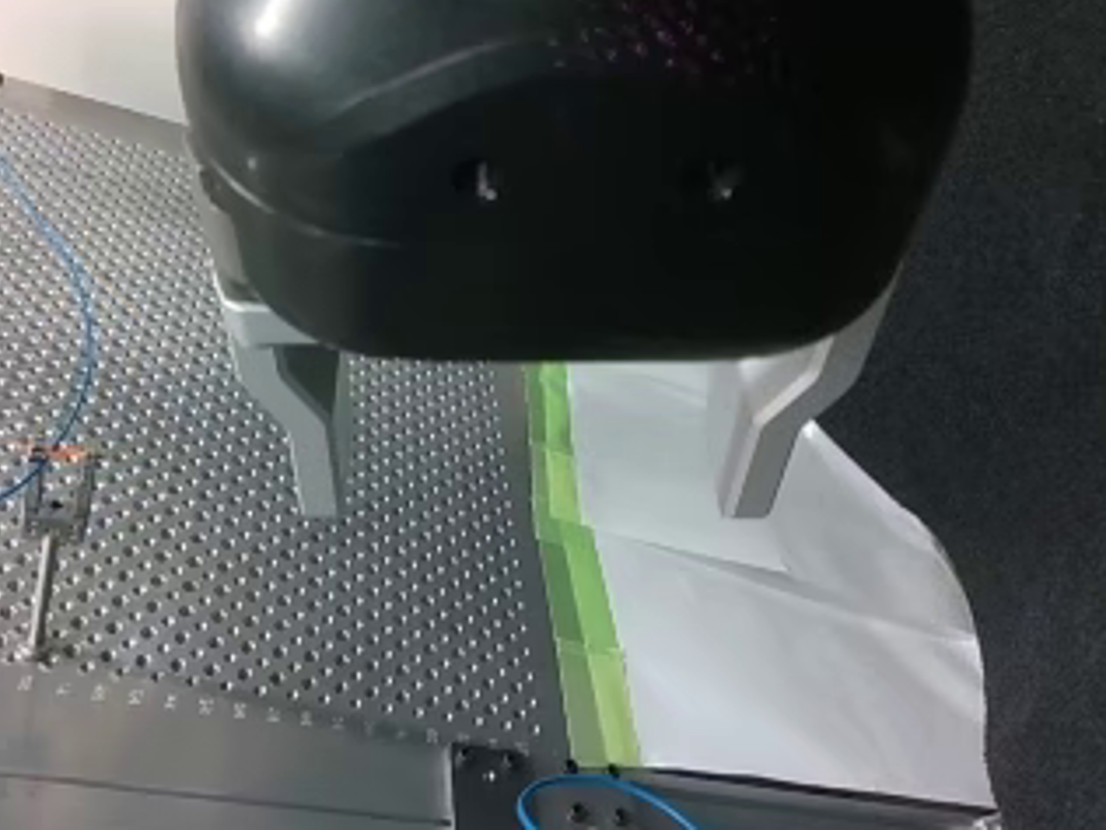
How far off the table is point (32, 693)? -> Relative to the table, the height of point (32, 693) is 0 mm.
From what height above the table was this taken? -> The lens's height over the table is 550 mm.
